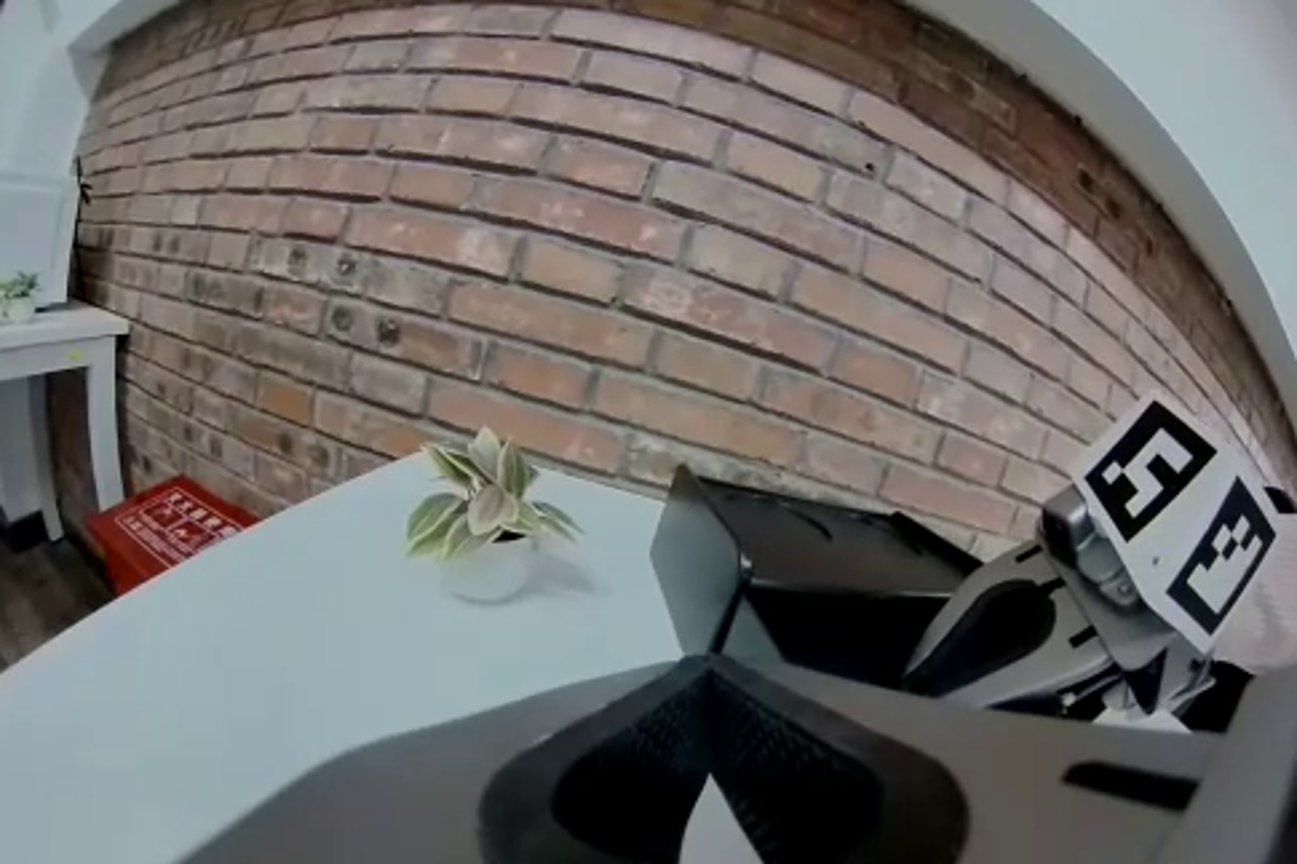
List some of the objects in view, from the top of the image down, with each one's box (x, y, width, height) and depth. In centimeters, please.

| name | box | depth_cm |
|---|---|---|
| potted plant | [406, 428, 172, 174] | 17.3 |
| black box | [653, 465, 326, 222] | 18.2 |

